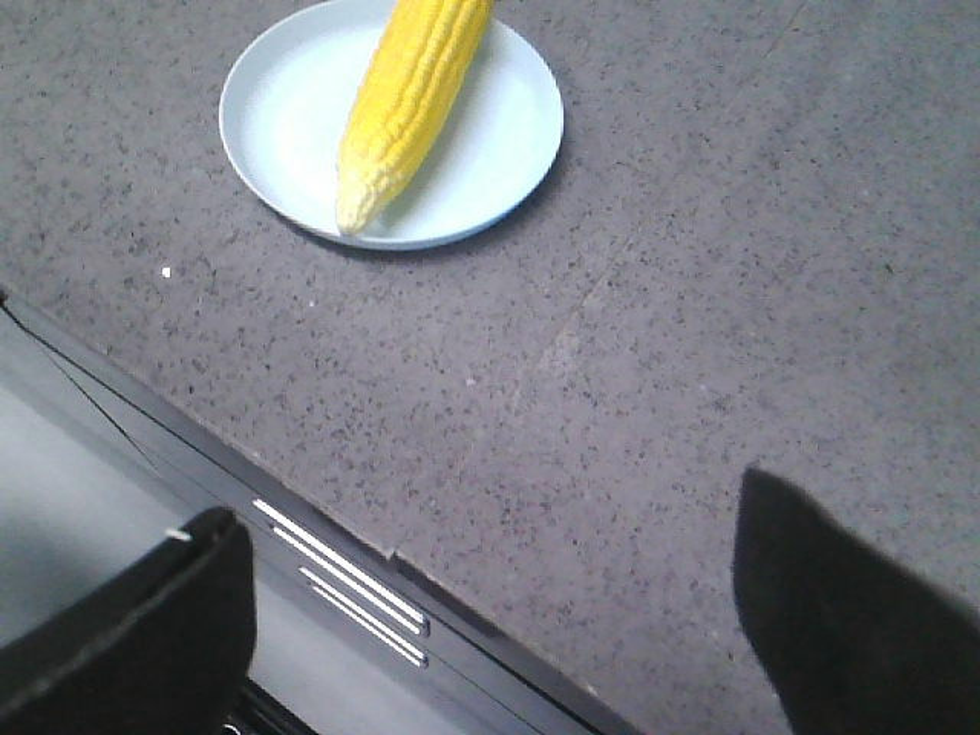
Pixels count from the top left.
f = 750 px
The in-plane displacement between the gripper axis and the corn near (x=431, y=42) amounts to 33 millimetres left and 82 millimetres up.
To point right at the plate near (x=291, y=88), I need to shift 116 millimetres left and 59 millimetres up.
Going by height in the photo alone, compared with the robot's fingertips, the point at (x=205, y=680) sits lower.
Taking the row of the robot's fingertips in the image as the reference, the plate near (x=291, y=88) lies above it.
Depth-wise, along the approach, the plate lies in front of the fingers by 357 millimetres.
